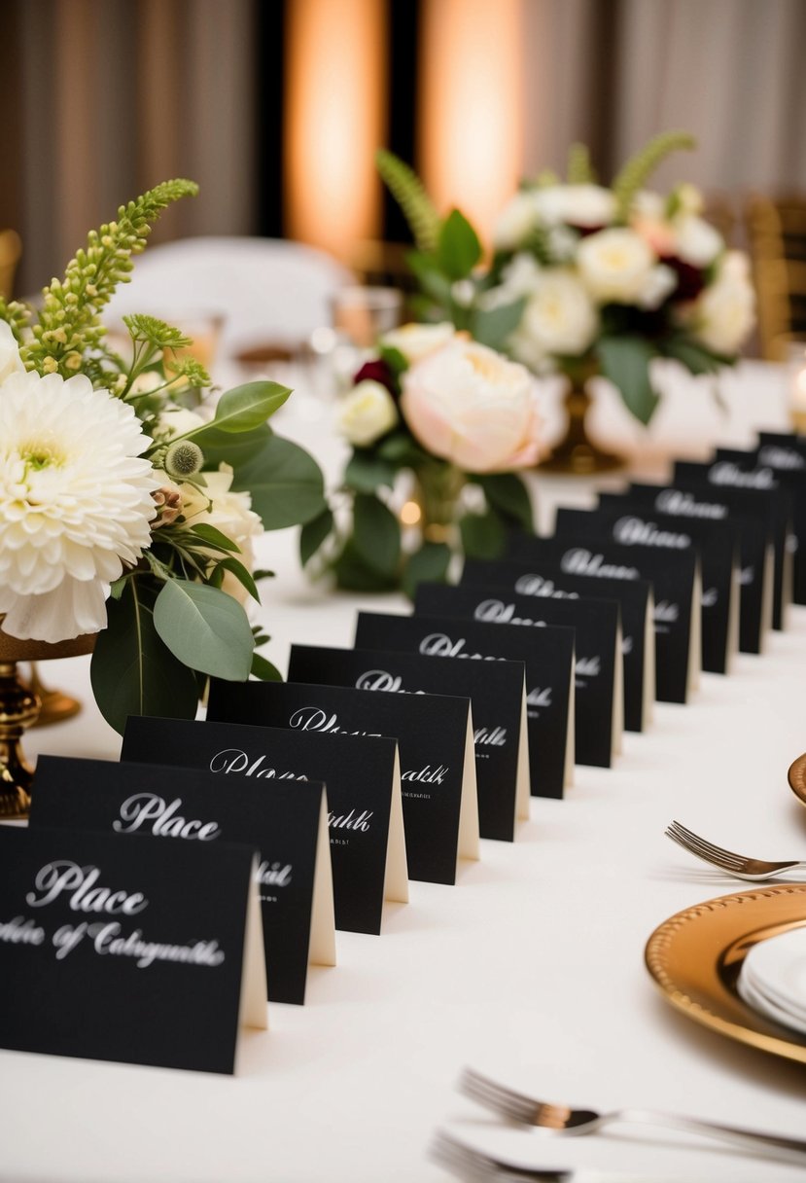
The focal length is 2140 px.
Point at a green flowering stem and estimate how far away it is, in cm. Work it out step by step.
Position in the image: (93, 284)
Opposite edges: (34, 370), (176, 180)
Span in pixels = sqrt((176 - 34)^2 + (370 - 180)^2) = 237 px
Physical span ≈ 8.9 cm
Depth = focal length * physical span / span in pixels = 2140 * 8.9 / 237 = 80.4 cm
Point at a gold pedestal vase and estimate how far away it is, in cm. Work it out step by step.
Position in the image: (577, 436)
Opposite edges: (579, 371), (579, 476)
Span in pixels = 476 - 371 = 105 px
Physical span ≈ 7.0 cm
Depth = focal length * physical span / span in pixels = 2140 * 7.0 / 105 = 142.7 cm
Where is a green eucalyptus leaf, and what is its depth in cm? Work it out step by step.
Position in the image: (138, 663)
Opposite edges: (125, 581), (154, 715)
Span in pixels = sqrt((154 - 125)^2 + (715 - 581)^2) = 137 px
Physical span ≈ 5.2 cm
Depth = focal length * physical span / span in pixels = 2140 * 5.2 / 137 = 81.2 cm
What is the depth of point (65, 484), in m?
0.768
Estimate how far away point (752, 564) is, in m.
1.043
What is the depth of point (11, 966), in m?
0.735
